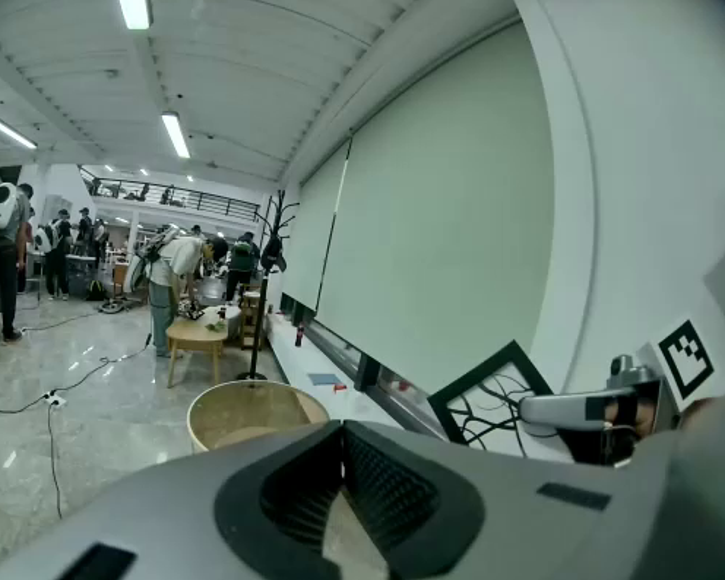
Measured from the camera, pixel (396, 349) is 1.07 m away.
The segment joining pixel (423, 336) and pixel (354, 297) has a length of 0.65 m.
The depth at pixel (445, 294) is 0.91 m.
In the comparison between pixel (333, 389) and pixel (211, 358), the closer to the camera is pixel (333, 389).
Pixel (211, 358) and pixel (445, 294) sit about 2.37 m from each other.
